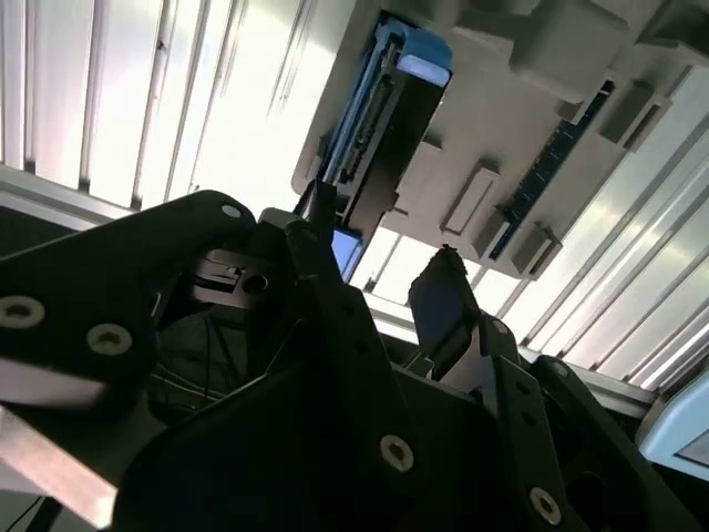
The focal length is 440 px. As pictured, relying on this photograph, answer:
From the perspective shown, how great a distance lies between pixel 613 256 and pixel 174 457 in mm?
383

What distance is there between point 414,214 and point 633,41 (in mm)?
173

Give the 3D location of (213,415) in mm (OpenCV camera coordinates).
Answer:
(-21, 22, 65)

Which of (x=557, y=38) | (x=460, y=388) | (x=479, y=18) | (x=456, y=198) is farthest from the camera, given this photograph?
(x=456, y=198)

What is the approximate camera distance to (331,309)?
85mm

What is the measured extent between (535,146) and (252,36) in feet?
0.666

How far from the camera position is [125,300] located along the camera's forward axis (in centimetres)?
6.8

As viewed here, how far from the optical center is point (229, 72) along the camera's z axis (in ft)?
0.952

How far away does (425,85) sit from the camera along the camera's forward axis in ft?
0.479

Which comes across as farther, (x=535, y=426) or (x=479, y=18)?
(x=479, y=18)

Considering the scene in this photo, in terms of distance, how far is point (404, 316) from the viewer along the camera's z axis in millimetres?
396

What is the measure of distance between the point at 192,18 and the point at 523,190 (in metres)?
0.247

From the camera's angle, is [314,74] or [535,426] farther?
[314,74]

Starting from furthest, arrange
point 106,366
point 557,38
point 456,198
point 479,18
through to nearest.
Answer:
1. point 456,198
2. point 479,18
3. point 557,38
4. point 106,366

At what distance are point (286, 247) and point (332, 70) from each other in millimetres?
217

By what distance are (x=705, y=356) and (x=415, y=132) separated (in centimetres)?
42.0

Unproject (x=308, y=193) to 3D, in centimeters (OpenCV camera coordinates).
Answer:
(-1.4, -2.3, 14.5)

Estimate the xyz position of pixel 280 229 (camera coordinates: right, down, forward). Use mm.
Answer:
(-18, -9, 114)

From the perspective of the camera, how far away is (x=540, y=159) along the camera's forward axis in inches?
11.97

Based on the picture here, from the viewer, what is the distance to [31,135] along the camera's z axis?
1.031 feet

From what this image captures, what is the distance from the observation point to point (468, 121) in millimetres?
294

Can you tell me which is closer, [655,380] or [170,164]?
[170,164]

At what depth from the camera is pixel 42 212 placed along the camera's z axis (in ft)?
1.123
